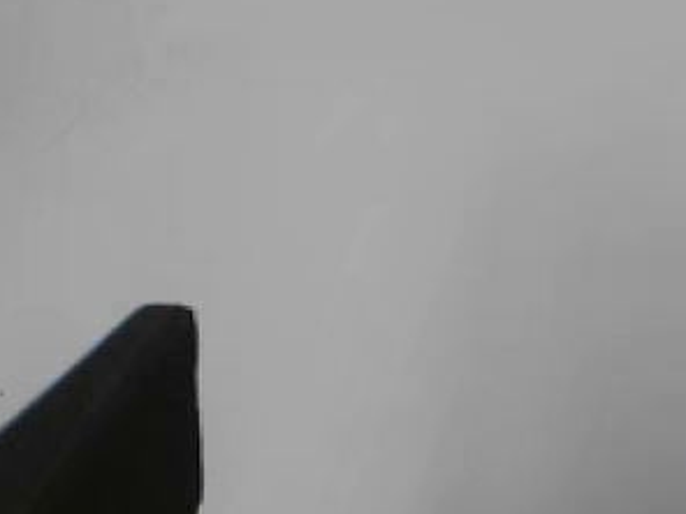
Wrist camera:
I need to know: is point column 367, row 126 nearer the camera than point column 612, row 392 is? Return a boolean.
False

I need to know: is point column 450, row 471 nearer the camera than point column 105, row 181 is? Return a boolean.
True

At what distance from the camera does point column 534, row 232 appear? No need to be exact. Spell it out.
Four hundred millimetres.

Would you say point column 351, row 232 lies more than 200 millimetres from where the camera is? Return a boolean.
True

how far apart point column 351, row 232 and point column 367, row 126
No need to be exact. Spell it out.
Forty-eight millimetres.

How far does the camera sit from point column 515, row 492? No need to be exact. Spell it out.
Three hundred fifty-four millimetres.

Please give distance of point column 450, row 471 from point column 534, row 232. No need to be exact. Spell it out.
Ninety-one millimetres.

